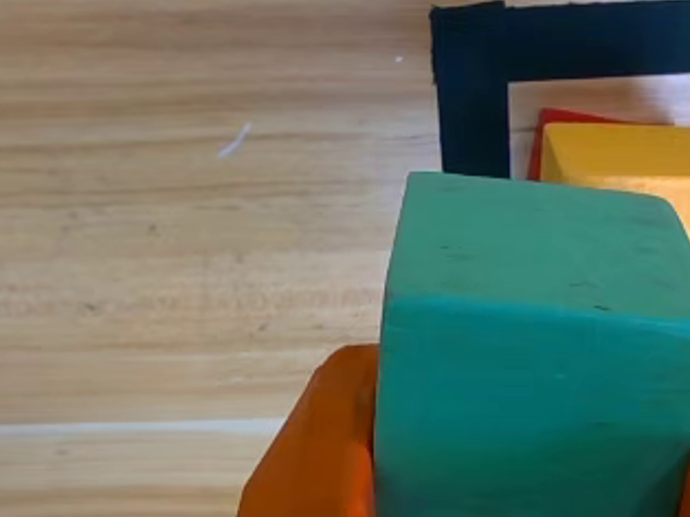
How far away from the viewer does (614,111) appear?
0.24 meters

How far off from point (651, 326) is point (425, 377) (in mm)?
28

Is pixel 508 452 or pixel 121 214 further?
pixel 121 214

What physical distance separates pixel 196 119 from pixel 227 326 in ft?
0.22

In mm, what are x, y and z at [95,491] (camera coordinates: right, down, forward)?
(-89, 84, 319)

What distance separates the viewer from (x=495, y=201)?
12.3 centimetres

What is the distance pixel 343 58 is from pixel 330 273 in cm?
6.6

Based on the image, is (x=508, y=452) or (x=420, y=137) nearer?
(x=508, y=452)

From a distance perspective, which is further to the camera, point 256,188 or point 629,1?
point 256,188

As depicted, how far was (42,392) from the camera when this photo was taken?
30.4 cm

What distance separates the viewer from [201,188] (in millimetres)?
266

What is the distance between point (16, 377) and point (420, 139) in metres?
0.16

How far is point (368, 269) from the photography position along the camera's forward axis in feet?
0.88

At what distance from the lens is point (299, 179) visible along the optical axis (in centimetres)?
26.1

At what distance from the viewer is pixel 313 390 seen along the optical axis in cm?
12.6

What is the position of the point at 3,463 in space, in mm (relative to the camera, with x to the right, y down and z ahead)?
(-120, 73, 318)

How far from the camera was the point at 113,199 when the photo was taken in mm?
271

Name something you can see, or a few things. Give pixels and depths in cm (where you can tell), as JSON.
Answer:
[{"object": "yellow cube", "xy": [675, 196]}, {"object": "green cube", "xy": [541, 375], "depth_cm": 10.4}]
